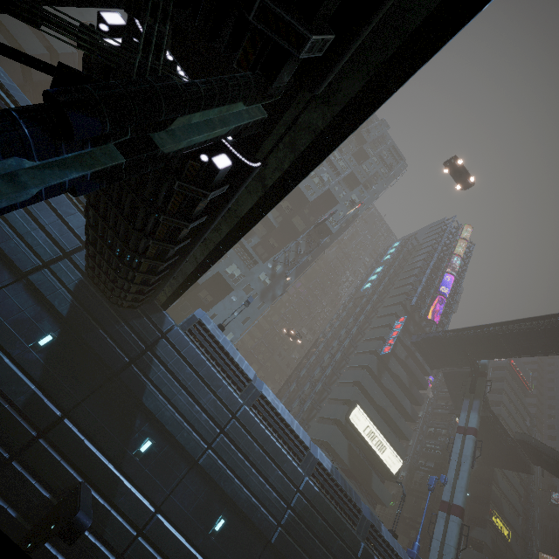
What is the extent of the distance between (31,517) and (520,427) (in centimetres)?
7338

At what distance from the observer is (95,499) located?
11641 mm

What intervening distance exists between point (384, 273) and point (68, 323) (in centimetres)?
5465

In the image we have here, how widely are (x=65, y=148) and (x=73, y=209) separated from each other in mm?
14688

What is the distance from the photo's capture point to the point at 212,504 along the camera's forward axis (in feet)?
46.1

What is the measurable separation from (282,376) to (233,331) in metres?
34.3

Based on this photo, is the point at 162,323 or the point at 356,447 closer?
the point at 162,323

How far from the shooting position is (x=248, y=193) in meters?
6.90

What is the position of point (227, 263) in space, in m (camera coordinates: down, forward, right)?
(-2.01, 34.84, -6.48)

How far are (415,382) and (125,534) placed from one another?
44.2 metres

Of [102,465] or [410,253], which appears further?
[410,253]

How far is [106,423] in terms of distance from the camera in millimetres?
12727

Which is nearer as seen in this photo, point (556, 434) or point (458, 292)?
point (458, 292)

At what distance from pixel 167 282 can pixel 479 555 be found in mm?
55255

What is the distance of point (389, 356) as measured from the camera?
1662 inches

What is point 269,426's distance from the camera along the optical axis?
56.7ft

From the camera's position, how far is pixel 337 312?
56812 millimetres

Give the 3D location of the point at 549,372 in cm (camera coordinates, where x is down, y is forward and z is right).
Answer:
(2654, 7975, 7713)

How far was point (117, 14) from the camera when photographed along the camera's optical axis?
16.0 ft

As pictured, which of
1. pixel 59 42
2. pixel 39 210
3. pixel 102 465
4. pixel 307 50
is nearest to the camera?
pixel 307 50

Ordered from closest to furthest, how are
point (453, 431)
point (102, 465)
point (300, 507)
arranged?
point (102, 465) < point (300, 507) < point (453, 431)

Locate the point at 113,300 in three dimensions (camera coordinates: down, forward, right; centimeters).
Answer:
(101, 1324, -784)

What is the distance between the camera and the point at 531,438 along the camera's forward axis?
39.6 meters
